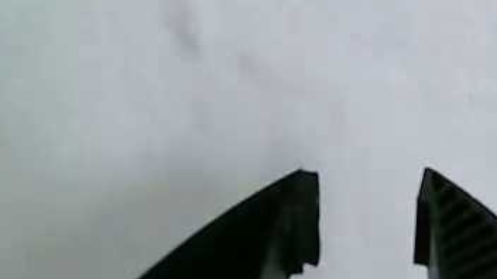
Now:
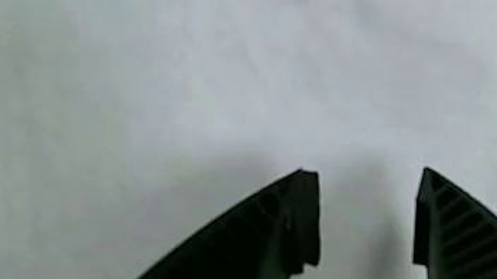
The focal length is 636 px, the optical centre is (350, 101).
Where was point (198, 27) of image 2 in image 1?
[105, 82]
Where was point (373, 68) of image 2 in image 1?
[254, 108]
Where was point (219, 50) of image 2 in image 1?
[124, 100]
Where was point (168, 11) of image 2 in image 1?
[79, 70]
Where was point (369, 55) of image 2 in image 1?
[250, 98]
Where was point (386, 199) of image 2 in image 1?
hidden
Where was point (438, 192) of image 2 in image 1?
on the gripper
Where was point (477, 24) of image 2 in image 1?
[335, 69]
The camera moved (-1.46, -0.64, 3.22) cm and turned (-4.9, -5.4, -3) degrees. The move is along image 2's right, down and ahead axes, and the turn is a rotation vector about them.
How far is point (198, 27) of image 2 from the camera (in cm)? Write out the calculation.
Match in image 1: (105, 82)
Lens distortion: small
Without the rotation = (105, 82) rotated by (4.9, 5.4, 3) degrees = (173, 18)
Parallax in x = 173 - 198 = -25 px
Pixels from centre = 173 - 350 = -177 px
Depth = (focal length * move right - pixels from centre * move ahead) / parallax = (636 * (-1.46) - (-177) * 3.22) / (-25) = (-928.56 - (-569.94)) / (-25) = -358.62 / (-25) = 14.3 cm
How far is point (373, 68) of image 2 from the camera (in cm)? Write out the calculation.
Match in image 1: (254, 108)
Lens distortion: small
Without the rotation = (254, 108) rotated by (4.9, 5.4, 3) degrees = (316, 50)
Parallax in x = 316 - 373 = -57 px
Pixels from centre = 316 - 350 = -34 px
Depth = (focal length * move right - pixels from centre * move ahead) / parallax = (636 * (-1.46) - (-34) * 3.22) / (-57) = (-928.56 - (-109.48)) / (-57) = -819.08 / (-57) = 14.4 cm
